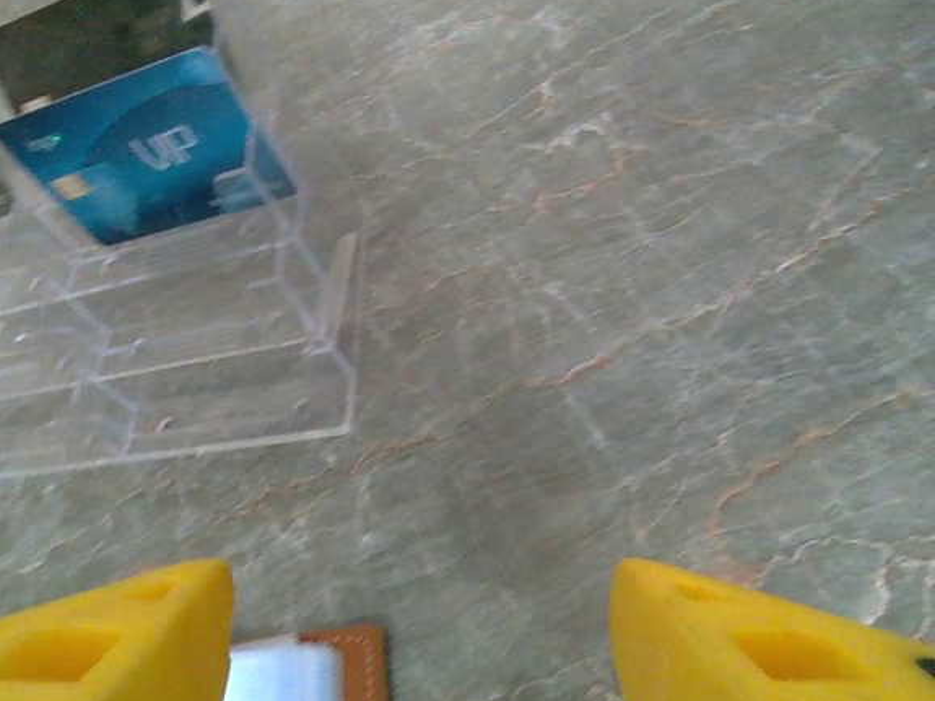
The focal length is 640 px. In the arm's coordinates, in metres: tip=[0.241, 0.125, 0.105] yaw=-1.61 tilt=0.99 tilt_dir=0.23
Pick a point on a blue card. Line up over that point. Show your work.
Blue card: pixel (139, 145)
Spot straight below the gripper: (557, 633)
Offset right in the image ≈ -0.103 m
Offset up in the image ≈ 0.140 m
Image right, in the arm's axes = (cos(yaw), sin(yaw)) = (cos(-1.61), sin(-1.61)) = (-0.039, -0.999)
Image up, in the arm's axes = (-sin(yaw), cos(yaw)) = (0.999, -0.039)
Move = offset right × image right + offset up × image up = -0.103 × (-0.039, -0.999) + 0.140 × (0.999, -0.039) = (0.144, 0.097) m
New position = tip + move = (0.241, 0.125) + (0.144, 0.097) = (0.385, 0.222) m
Length of the move = √(0.144² + 0.097²) = 0.174 m
Lined up already (within 0.02 m)? 0.174 ≥ 0.02, so no
